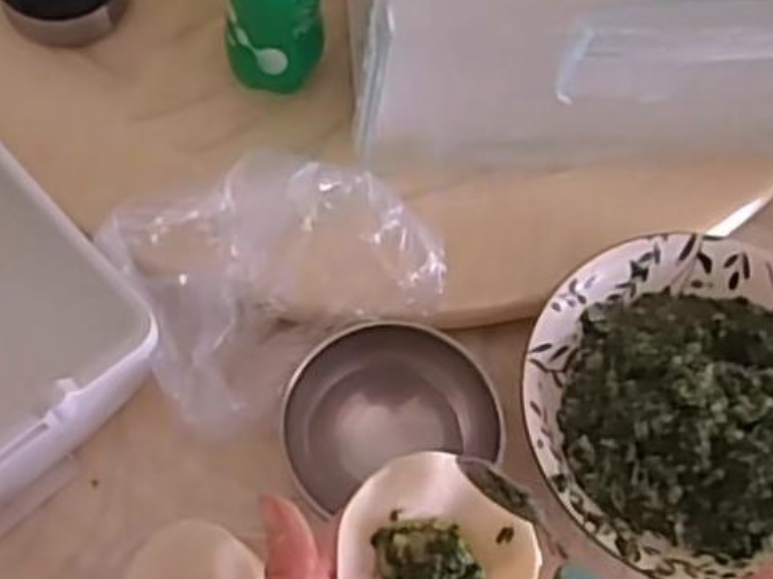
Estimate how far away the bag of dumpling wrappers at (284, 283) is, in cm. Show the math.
Edge pixels: (151, 370), (440, 245)
True size ~ 18.5 cm
Size in the image = sqrt((440 - 151)**2 + (370 - 245)**2) = 315 px
Focal length ~ 970 px
Depth = focal length * true size / size in the image = 970 * 18.5 / 315 = 57.0 cm
